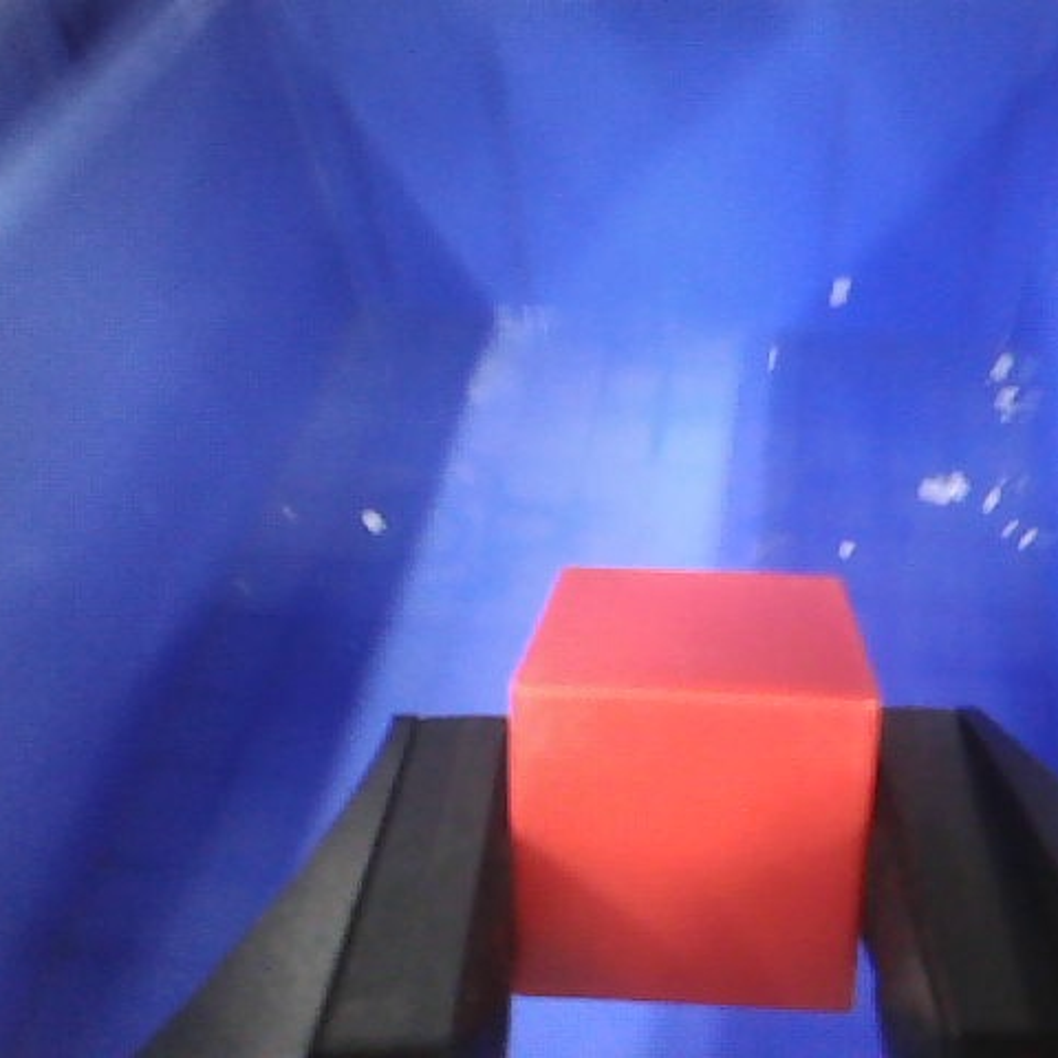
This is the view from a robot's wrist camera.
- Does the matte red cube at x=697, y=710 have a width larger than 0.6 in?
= Yes
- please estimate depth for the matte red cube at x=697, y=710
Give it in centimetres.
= 9.9
